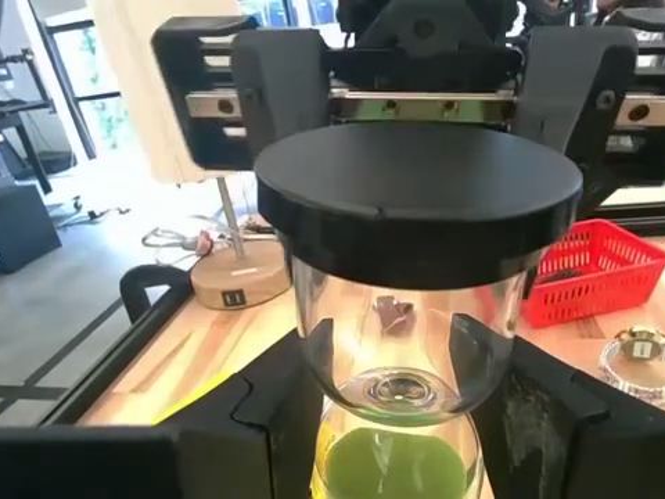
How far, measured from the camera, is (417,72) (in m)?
0.144

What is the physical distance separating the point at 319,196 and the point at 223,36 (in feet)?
0.362

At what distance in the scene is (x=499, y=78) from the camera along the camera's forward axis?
14.0 centimetres

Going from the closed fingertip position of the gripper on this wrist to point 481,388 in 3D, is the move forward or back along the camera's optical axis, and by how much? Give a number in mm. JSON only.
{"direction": "back", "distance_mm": 36}

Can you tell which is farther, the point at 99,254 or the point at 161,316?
the point at 99,254

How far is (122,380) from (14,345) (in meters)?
2.298

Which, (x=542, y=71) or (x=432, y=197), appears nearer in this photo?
(x=432, y=197)

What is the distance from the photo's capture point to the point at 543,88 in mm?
122

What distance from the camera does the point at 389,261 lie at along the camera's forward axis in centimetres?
5.8

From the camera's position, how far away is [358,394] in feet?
0.237

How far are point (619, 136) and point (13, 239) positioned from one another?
3.821m

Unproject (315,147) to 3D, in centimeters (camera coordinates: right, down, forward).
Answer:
(-0.3, -1.8, 8.1)

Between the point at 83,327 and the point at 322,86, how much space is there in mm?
2574

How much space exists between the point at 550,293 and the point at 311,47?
37.0 cm

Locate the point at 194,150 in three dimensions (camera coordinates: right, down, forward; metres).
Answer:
(-0.053, -0.038, 0.174)

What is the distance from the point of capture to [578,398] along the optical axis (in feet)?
0.206

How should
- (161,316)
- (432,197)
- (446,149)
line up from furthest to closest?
(161,316) > (446,149) > (432,197)

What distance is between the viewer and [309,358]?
3.09 inches

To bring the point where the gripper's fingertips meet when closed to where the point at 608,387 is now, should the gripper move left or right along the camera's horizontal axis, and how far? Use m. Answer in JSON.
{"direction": "right", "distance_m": 0.027}

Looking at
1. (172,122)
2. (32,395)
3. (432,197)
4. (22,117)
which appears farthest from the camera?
(22,117)

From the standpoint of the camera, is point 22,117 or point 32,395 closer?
point 32,395

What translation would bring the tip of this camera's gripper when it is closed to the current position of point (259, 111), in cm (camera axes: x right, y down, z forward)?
(-3.7, -6.3, 3.1)

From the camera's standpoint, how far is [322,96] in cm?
13.7

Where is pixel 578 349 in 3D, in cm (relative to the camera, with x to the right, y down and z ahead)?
(22.9, 9.3, 40.4)

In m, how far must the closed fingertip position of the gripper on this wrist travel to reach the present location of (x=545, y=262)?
0.469

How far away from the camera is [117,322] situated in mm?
2338

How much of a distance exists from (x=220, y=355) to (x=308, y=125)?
39.8 cm
